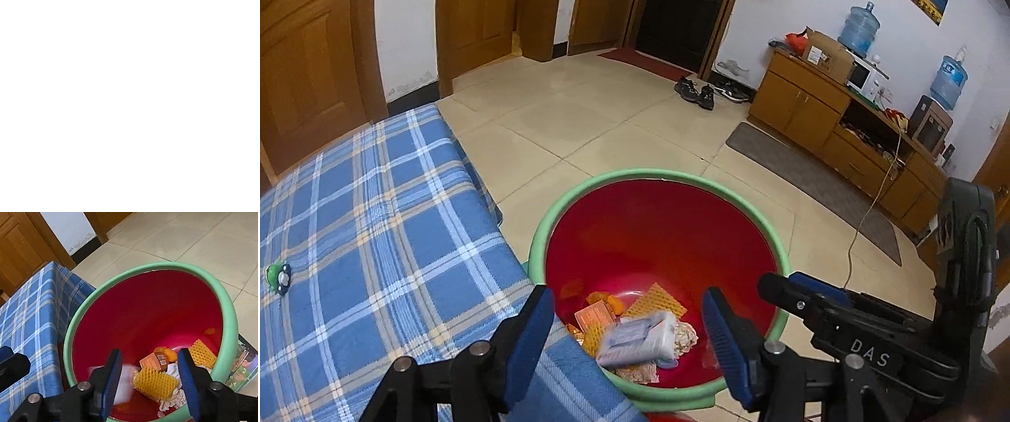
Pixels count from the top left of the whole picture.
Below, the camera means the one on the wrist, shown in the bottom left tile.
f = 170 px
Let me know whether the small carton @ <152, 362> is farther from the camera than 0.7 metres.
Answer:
no
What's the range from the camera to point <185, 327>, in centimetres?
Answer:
About 38.1 centimetres.
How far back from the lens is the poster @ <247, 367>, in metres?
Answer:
It's about 0.329 metres away.
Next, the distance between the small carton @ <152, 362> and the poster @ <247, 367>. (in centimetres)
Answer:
That's roughly 23.2 centimetres.
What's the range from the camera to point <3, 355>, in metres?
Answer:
Roughly 0.152 metres from the viewpoint.
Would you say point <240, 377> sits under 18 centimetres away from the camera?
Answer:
no
